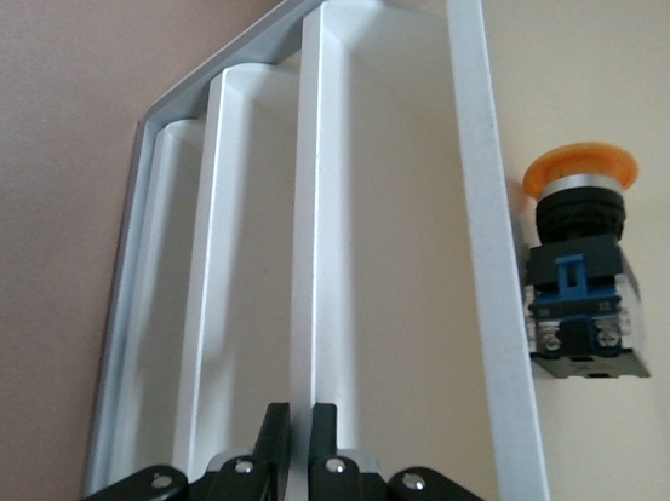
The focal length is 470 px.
- Depth difference? the spot at pixel x=431, y=261 vs. the spot at pixel x=502, y=447. Answer in inches. Leave out the unit.
= 4.6
- Under 5 inches from the camera, the spot at pixel x=74, y=167?
= No.
- I'd like the distance from the camera to the spot at pixel x=271, y=389. Answer in inches. Leave out the unit.
= 8.5
- Could you estimate how far the spot at pixel x=210, y=176 is from the camera? Answer in inches. Leave out the unit.
= 9.1
- So how far is the spot at pixel x=271, y=389 from the spot at pixel x=348, y=406? Answer in inches. Leave out the unit.
= 2.2
- At what distance from the camera does the spot at pixel x=348, y=406 appear? Answer in inches. Leave out the unit.
= 6.7
